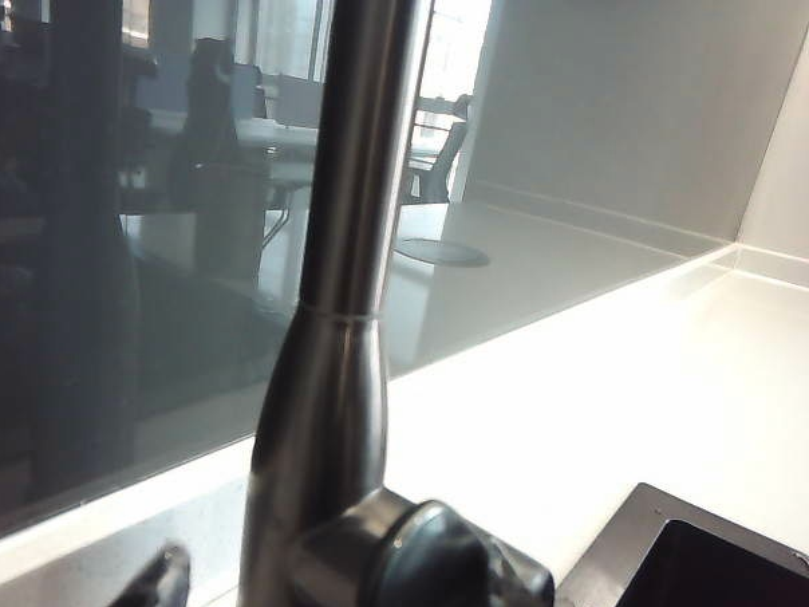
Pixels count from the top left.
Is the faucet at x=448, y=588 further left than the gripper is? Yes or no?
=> No
